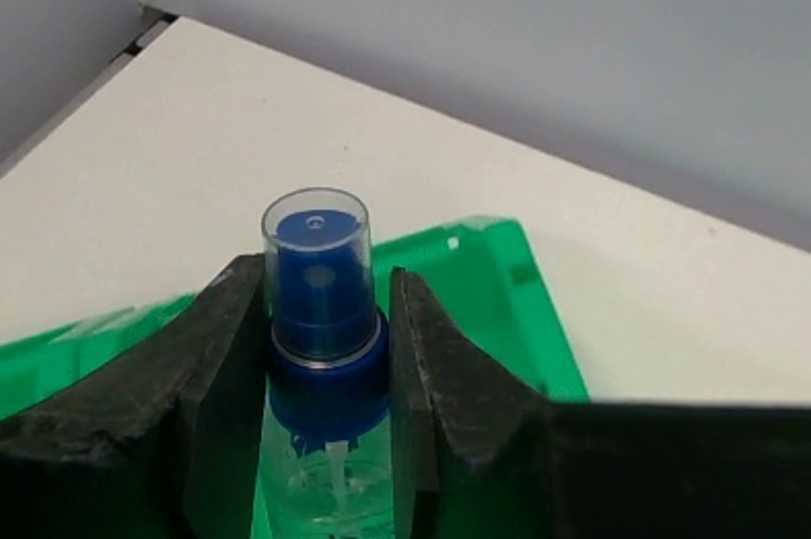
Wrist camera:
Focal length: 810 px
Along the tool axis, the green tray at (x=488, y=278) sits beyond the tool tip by 4.3 centimetres.
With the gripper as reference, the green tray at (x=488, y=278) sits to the right.
